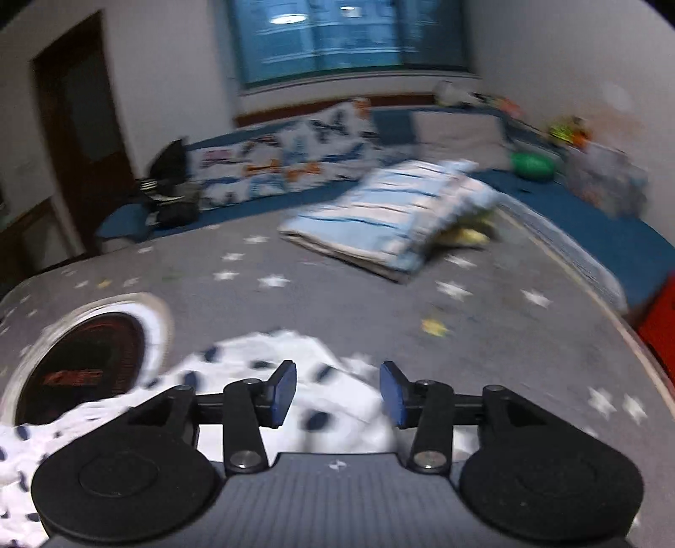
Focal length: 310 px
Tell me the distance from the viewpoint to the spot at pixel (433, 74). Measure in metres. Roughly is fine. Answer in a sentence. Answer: The camera is separated from the spot at pixel (433, 74) by 2.1 meters.
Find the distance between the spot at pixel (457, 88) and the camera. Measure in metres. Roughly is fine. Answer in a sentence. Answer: The photo places the spot at pixel (457, 88) at a depth of 1.7 meters.
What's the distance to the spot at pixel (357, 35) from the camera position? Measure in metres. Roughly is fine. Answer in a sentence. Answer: The spot at pixel (357, 35) lies at roughly 2.0 meters from the camera.
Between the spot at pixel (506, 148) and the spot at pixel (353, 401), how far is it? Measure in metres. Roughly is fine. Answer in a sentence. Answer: The Euclidean distance from the spot at pixel (353, 401) to the spot at pixel (506, 148) measures 2.1 meters.
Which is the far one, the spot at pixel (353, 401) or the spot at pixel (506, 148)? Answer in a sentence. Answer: Between the spot at pixel (506, 148) and the spot at pixel (353, 401), the one that lies farther from the camera is the spot at pixel (506, 148).
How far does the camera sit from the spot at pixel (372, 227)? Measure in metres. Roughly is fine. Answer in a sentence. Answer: As far as I can tell, the spot at pixel (372, 227) is 0.3 meters from the camera.
